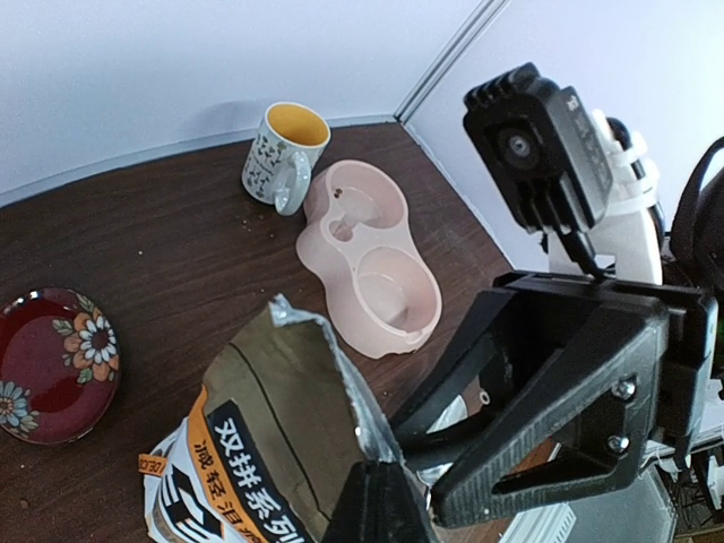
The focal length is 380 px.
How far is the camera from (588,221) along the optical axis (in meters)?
0.11

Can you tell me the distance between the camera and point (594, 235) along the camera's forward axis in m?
0.13

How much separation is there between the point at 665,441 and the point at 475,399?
1.434 ft

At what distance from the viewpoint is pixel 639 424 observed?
0.317 feet

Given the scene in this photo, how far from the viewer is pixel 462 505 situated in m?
0.09

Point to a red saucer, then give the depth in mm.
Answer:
(51,362), 273 mm

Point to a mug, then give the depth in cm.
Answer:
[283,153], 42.5 cm

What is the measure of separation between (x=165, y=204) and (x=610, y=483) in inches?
19.79

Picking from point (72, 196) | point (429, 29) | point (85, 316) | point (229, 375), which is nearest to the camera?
point (229, 375)

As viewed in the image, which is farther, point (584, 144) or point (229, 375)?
point (229, 375)

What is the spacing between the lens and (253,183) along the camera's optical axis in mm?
478

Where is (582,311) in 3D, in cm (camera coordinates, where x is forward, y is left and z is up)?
(11.6, -7.2, -1.0)

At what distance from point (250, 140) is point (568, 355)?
1.872 ft

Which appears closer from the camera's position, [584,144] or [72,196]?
[584,144]

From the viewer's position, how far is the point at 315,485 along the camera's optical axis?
0.334ft

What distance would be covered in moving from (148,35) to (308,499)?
0.47 meters

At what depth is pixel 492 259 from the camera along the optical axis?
71.9 cm

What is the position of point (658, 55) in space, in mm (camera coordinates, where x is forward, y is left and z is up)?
(444, -493, 390)

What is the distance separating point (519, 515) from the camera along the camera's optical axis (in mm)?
464
